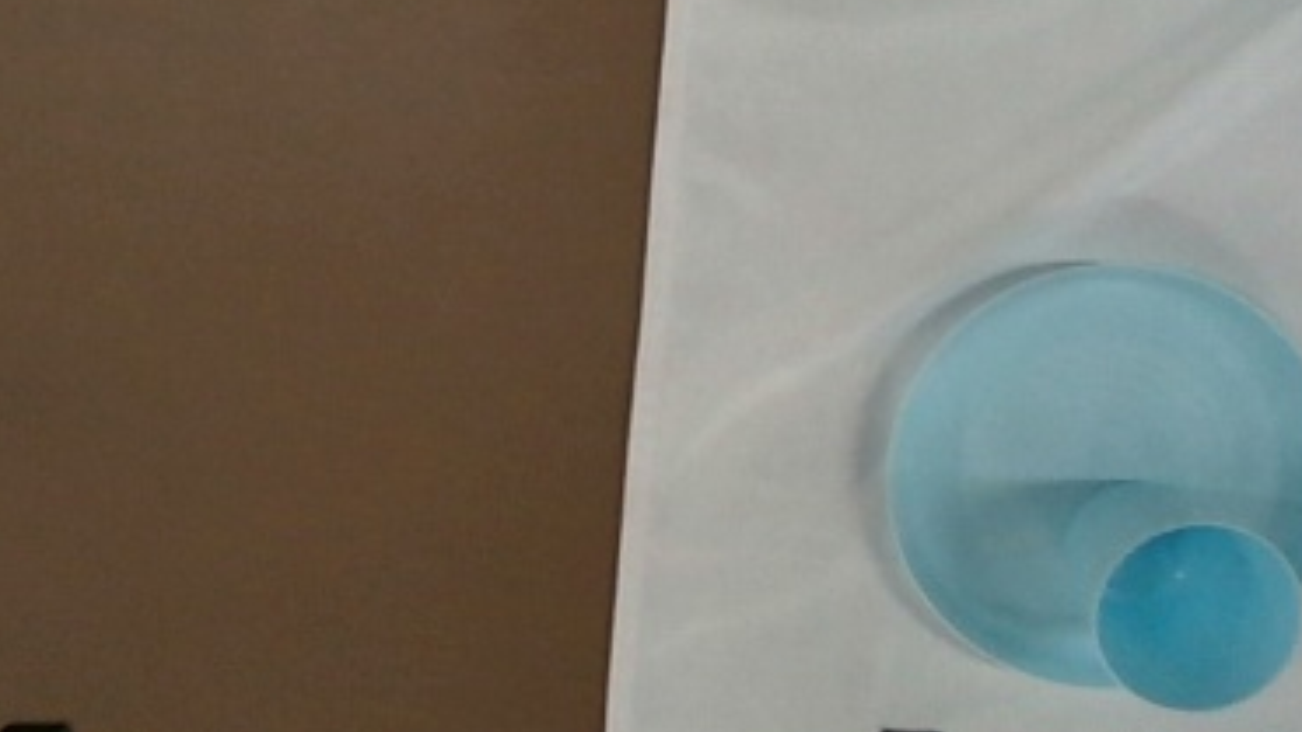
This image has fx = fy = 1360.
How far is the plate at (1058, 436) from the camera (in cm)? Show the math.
Real span ≈ 18.6 cm
Edges: (908, 566), (1299, 354)
Span in pixels = √((1299 - 908)² + (566 - 354)²) = 445 px
Distance = focal length · real span / span in pixels = 1360 · 18.6 / 445 = 56.8 cm
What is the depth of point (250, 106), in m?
0.616
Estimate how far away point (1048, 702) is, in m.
0.605
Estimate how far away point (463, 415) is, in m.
0.622
